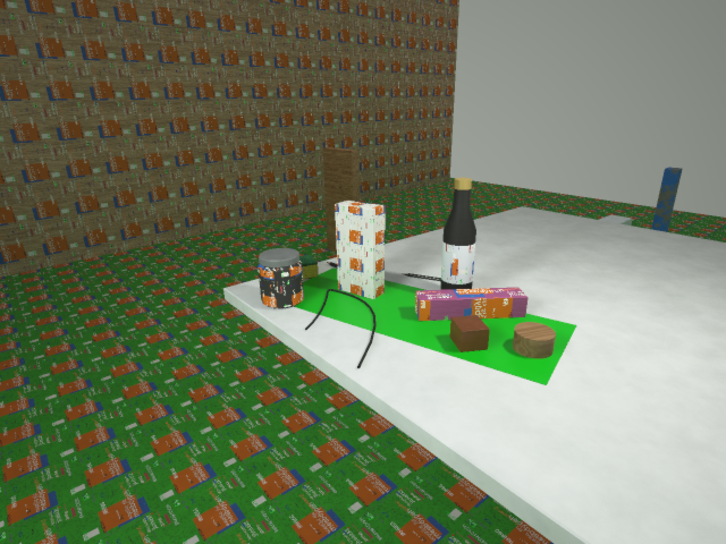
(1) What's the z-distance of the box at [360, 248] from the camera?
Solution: 0.861 m
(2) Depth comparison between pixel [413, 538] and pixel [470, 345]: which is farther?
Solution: pixel [413, 538]
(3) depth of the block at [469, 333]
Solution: 0.681 m
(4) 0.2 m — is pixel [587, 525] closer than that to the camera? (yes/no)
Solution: no
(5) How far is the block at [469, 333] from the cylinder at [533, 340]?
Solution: 0.093 m
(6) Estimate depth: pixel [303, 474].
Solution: 1.336 m
